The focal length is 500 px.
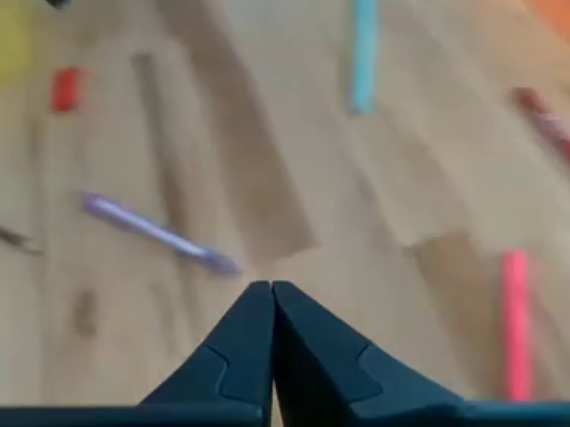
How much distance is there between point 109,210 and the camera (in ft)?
1.10

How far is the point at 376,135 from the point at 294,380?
0.27 m

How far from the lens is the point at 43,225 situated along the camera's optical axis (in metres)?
0.34

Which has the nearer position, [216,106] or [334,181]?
[334,181]

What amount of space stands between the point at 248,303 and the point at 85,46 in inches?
16.80

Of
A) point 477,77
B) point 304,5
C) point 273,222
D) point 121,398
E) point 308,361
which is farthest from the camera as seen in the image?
point 304,5

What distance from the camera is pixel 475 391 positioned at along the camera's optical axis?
0.820 ft

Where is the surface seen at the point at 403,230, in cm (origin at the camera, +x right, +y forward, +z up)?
(6.8, 29.9, -1.0)

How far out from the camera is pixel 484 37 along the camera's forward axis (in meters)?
0.36

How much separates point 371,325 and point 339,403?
0.22 m

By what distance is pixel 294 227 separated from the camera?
0.31 metres

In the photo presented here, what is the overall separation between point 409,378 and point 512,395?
210 millimetres

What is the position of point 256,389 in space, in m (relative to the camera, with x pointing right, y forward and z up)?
(-0.004, 0.062, -0.022)

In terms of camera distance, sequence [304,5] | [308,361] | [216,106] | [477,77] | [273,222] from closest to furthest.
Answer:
[308,361]
[273,222]
[477,77]
[216,106]
[304,5]

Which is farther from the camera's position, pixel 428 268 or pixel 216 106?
pixel 216 106

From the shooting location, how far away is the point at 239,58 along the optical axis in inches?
15.59

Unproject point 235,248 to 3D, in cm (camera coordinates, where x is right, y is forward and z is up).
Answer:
(-3.2, 30.9, -2.2)

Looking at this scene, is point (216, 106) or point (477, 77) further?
point (216, 106)

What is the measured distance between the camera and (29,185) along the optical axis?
0.36 metres

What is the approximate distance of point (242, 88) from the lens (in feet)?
1.24

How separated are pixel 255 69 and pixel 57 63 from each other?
7.58 inches

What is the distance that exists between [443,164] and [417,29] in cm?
12.2

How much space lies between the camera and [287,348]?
0.09 m
